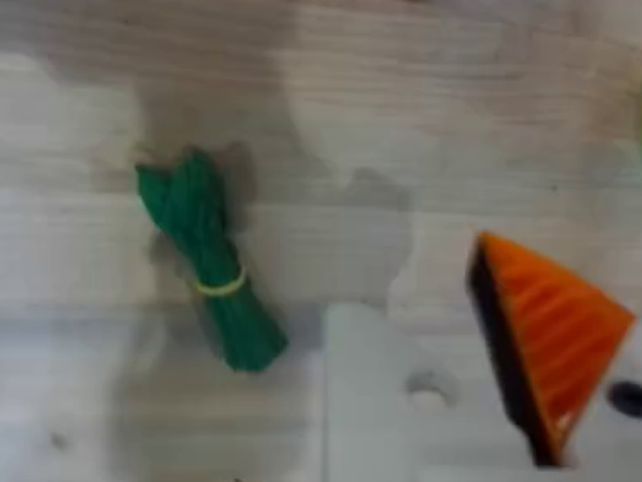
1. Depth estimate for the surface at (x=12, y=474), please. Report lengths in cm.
about 25.6 centimetres
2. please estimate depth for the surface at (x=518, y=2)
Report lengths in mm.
about 307 millimetres
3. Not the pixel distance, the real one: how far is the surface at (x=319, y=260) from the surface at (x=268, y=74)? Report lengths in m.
about 0.087 metres
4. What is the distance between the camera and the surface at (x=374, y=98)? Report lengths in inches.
about 11.3 inches
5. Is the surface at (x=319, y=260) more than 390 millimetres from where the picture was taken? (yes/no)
no
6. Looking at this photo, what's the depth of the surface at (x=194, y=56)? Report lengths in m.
about 0.257 metres
